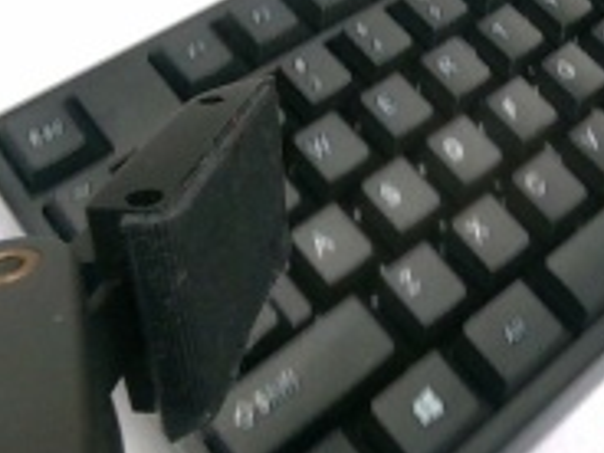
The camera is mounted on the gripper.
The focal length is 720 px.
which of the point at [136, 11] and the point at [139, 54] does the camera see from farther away Probably the point at [136, 11].
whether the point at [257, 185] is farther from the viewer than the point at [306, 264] no
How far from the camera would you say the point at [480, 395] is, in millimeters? 140 millimetres, roughly.
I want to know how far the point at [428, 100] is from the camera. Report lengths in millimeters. 172 millimetres or so.
